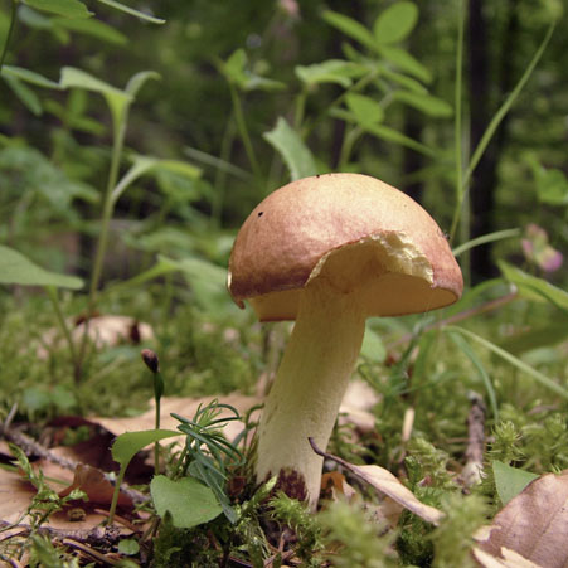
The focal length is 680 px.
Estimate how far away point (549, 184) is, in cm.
29.5
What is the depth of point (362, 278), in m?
0.203
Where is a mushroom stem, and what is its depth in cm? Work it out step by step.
Location: (309, 388)
Opposite edges: (284, 489), (336, 290)
Size in pixels = √((336 − 284)² + (489 − 290)²) = 206 px
Actual size ≈ 6.1 cm
Distance = focal length × actual size ÷ size in pixels = 680 × 6.1 ÷ 206 = 20.1 cm
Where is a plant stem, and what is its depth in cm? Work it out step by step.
Location: (103, 231)
Opposite edges: (76, 382), (124, 110)
Size in pixels = √((124 − 76)² + (382 − 110)²) = 276 px
Actual size ≈ 11.8 cm
Distance = focal length × actual size ÷ size in pixels = 680 × 11.8 ÷ 276 = 29.1 cm
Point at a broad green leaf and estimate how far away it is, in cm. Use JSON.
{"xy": [1, 267], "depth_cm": 23.9}
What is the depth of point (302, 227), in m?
0.182
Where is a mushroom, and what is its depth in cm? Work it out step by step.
Location: (331, 300)
Opposite edges: (278, 484), (367, 176)
Size in pixels = √((367 − 278)² + (484 − 176)²) = 321 px
Actual size ≈ 9.3 cm
Distance = focal length × actual size ÷ size in pixels = 680 × 9.3 ÷ 321 = 19.7 cm
